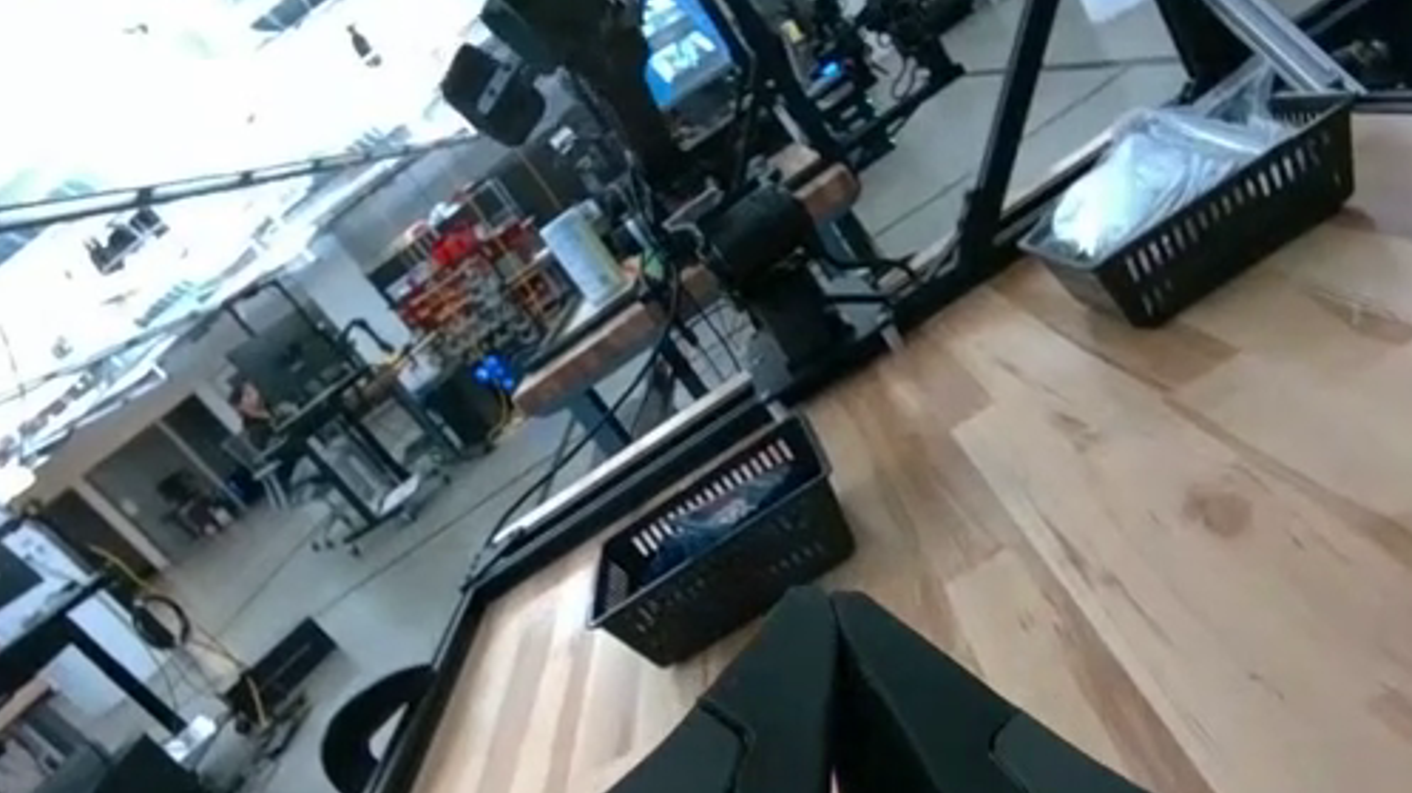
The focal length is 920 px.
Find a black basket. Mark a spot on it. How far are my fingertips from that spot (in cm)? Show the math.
Where the fingertips would meet: pixel (830, 649), depth ≈ 11.0 cm
Black basket: pixel (677, 609), depth ≈ 49.3 cm
Forward = object depth - fingertip depth = 49.3 - 11.0 = 38.3 cm
Right of the fingertips ≈ -4.6 cm
Down from the fingertips ≈ 4.6 cm
Distance = √(forward² + right² + down²) = √(38.3² + (-4.6)² + 4.6²) = 38.8 cm
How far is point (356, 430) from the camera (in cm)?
585.5
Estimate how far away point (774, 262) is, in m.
0.722
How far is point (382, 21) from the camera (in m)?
4.861
